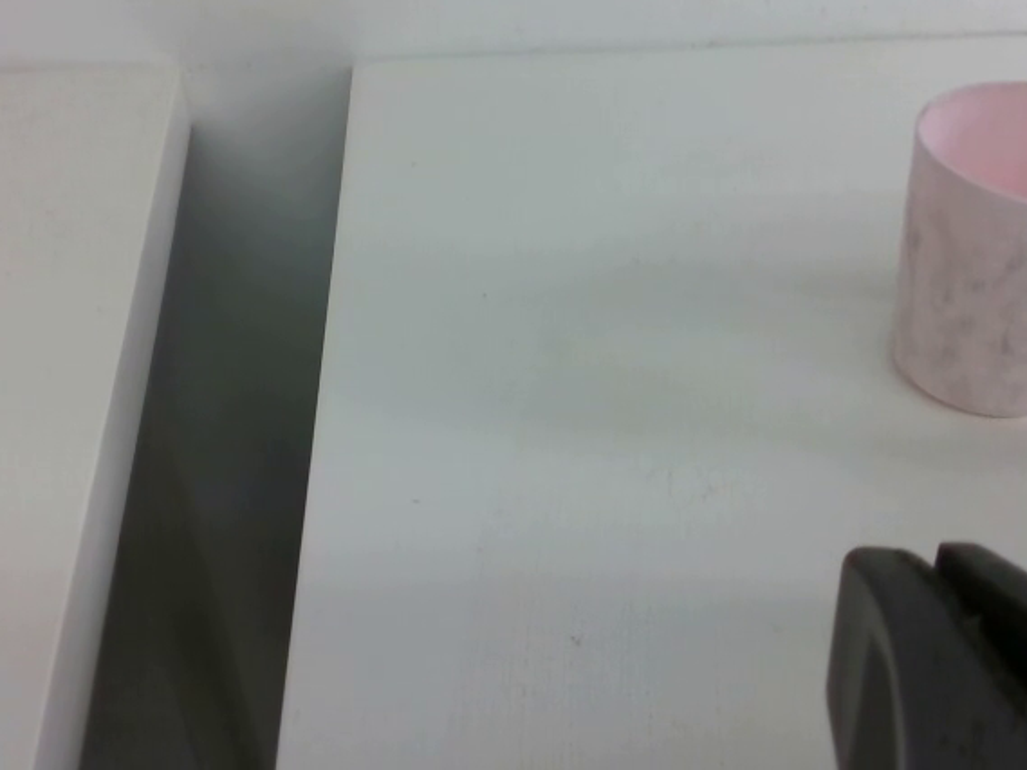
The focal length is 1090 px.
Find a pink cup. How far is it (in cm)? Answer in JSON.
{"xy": [986, 311], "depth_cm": 32.1}
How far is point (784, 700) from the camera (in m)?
0.274
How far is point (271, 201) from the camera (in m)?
0.624
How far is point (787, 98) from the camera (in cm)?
53.0
